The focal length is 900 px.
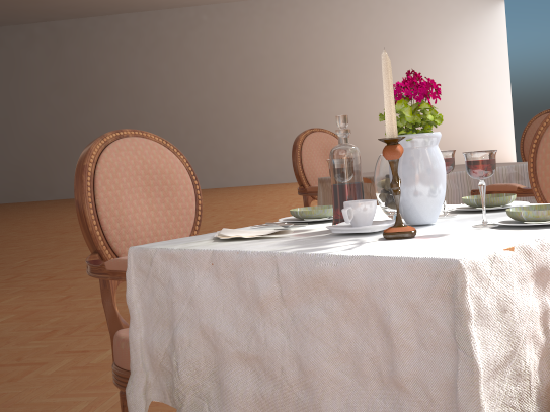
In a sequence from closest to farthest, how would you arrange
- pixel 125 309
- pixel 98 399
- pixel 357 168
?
pixel 357 168, pixel 98 399, pixel 125 309

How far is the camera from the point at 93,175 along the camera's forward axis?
2305 millimetres

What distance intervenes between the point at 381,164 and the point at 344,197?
0.42 feet

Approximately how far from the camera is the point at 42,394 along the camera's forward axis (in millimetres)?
3399

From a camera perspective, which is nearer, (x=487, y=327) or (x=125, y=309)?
(x=487, y=327)

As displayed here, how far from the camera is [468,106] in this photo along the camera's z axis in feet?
60.9

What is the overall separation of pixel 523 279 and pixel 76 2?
1763cm

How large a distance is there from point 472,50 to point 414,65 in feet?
4.04

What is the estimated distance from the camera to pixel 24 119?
67.1ft

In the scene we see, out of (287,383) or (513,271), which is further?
(287,383)

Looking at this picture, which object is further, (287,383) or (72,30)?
(72,30)

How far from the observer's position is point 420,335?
4.29 ft

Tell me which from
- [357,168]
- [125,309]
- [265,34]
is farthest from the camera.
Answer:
[265,34]

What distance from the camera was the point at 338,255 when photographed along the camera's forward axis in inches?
55.1

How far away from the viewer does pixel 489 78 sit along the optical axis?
18439 millimetres

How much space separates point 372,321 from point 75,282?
525 cm

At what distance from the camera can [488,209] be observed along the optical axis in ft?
6.13

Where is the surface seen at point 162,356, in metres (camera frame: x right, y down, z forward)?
(-0.21, 0.29, 1.74)

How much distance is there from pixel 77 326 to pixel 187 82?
50.4 feet

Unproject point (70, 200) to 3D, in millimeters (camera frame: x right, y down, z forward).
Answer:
(-4363, -115, 19342)

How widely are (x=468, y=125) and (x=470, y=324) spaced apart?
17.8 metres

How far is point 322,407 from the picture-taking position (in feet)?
4.74

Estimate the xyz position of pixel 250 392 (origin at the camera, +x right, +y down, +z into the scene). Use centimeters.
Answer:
(-4, 32, 157)
